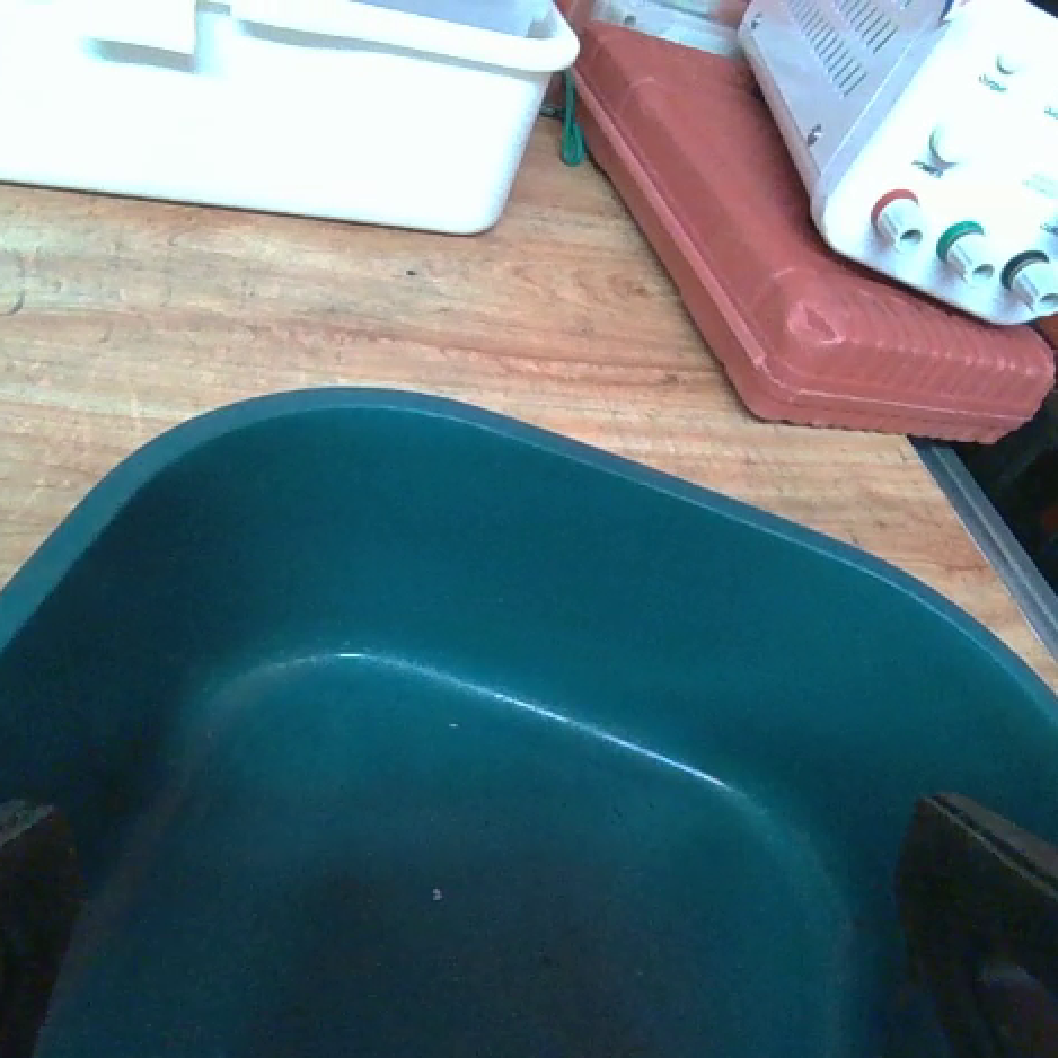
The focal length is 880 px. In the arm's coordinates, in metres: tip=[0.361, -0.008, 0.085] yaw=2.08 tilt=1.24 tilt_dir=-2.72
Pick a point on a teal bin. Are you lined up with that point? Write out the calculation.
Teal bin: pixel (472, 750)
Spot straight below the gripper: (381, 1016)
Error right in the picture ≈ 0.014 m
Error up in the picture ≈ 0.051 m
Picture right, in the arm's axes = (cos(yaw), sin(yaw)) = (cos(2.08), sin(2.08)) = (-0.487, 0.873)
Picture up, in the arm's axes = (-sin(yaw), cos(yaw)) = (-0.873, -0.487)
Move = error right * picture right + error up * picture up = 0.014 * (-0.487, 0.873) + 0.051 * (-0.873, -0.487) = (-0.051, -0.013) m
Goal = tip + move = (0.361, -0.008) + (-0.051, -0.013) = (0.310, -0.021) m
Length of the move = sqrt((-0.051)^2 + (-0.013)^2) = 0.053 m
Lined up (within 0.02 m)? 0.053 >= 0.02, so no
